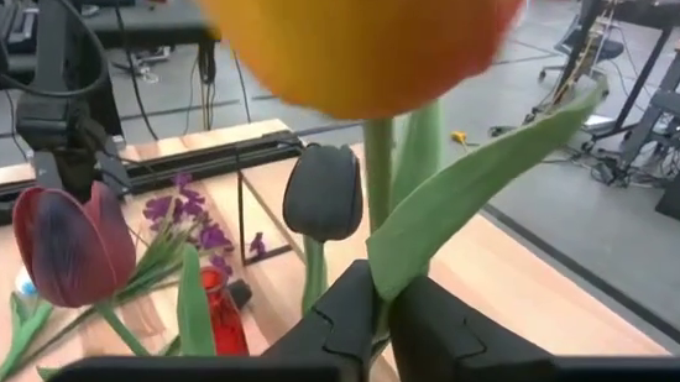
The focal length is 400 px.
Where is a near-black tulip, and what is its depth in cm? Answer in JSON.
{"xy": [324, 192], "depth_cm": 17.9}
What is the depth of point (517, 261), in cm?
58.3
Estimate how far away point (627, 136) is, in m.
2.825
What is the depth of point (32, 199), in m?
0.141
